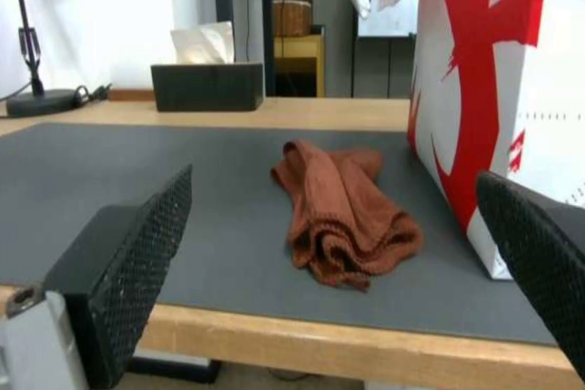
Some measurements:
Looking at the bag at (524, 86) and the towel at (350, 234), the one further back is the towel.
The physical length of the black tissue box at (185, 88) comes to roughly ten inches.
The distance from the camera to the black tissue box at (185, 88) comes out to thirty inches.
